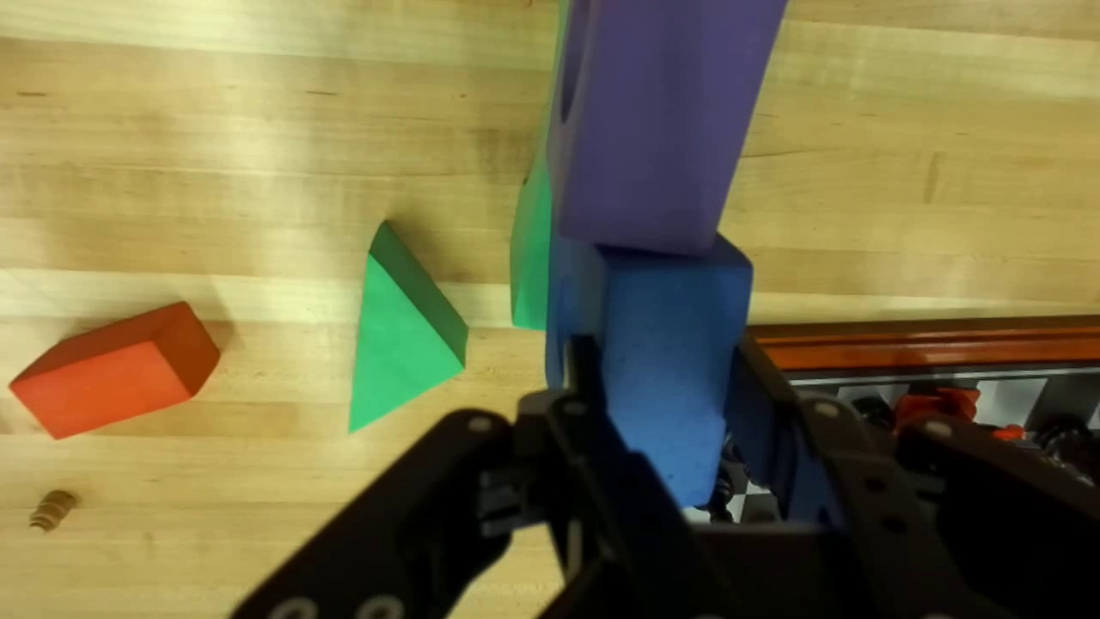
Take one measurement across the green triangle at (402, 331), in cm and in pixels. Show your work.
True span ≈ 5.3 cm
Edges: (359, 326), (465, 339)
Span in the image = sqrt((465 - 359)^2 + (339 - 326)^2) = 107 px
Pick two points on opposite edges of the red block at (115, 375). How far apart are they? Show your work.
True span ≈ 4.7 cm
Edges: (101, 328), (129, 417)
Span in the image = sqrt((129 - 101)^2 + (417 - 328)^2) = 93 px
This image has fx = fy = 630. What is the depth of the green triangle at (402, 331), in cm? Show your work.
Distance = focal length * true span / span in the image = 630 * 5.3 / 107 = 31.2 cm
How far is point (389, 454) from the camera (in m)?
0.376
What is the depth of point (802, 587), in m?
0.084
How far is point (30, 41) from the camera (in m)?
0.255
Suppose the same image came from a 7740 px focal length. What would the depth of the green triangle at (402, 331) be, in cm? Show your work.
Distance = focal length * true span / span in the image = 7740 * 5.3 / 107 = 383.4 cm
